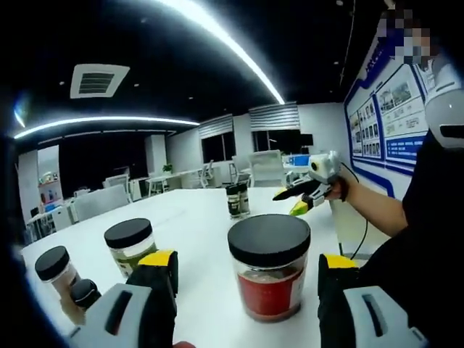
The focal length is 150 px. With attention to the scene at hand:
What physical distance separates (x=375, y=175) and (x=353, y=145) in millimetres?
1449

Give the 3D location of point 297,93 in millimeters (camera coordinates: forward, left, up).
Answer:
(3442, -1430, 2527)

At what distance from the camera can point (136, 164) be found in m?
4.612

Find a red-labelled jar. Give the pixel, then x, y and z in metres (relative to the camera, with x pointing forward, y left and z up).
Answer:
(269,264), at (0.112, -0.020, -0.064)

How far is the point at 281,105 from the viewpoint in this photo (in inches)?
160.89

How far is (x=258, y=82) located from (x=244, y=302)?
3.688m

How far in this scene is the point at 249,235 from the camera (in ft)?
0.460

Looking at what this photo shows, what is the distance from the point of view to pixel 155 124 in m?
4.405

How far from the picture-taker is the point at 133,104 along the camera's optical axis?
2365mm

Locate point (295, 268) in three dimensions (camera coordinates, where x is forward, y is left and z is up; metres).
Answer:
(0.119, -0.047, -0.075)

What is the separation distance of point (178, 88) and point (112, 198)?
2718 mm

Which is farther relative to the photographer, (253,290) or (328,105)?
(328,105)

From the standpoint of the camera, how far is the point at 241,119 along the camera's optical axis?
4684 mm

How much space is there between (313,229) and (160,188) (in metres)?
4.359

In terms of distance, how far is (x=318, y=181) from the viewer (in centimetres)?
37.8

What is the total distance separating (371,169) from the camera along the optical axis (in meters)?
2.027

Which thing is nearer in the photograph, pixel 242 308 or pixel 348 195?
pixel 242 308

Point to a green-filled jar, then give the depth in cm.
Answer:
[130, 247], 14.7 cm

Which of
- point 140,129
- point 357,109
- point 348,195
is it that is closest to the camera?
point 348,195
